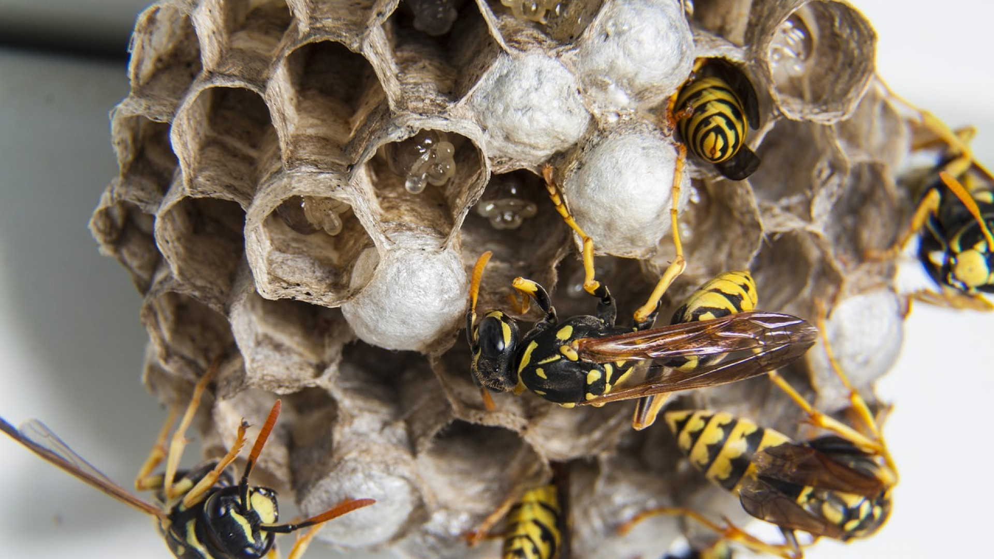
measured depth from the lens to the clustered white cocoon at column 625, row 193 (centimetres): 4.9
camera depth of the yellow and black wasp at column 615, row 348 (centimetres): 5.1
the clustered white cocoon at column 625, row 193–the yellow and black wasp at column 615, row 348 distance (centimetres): 0.7
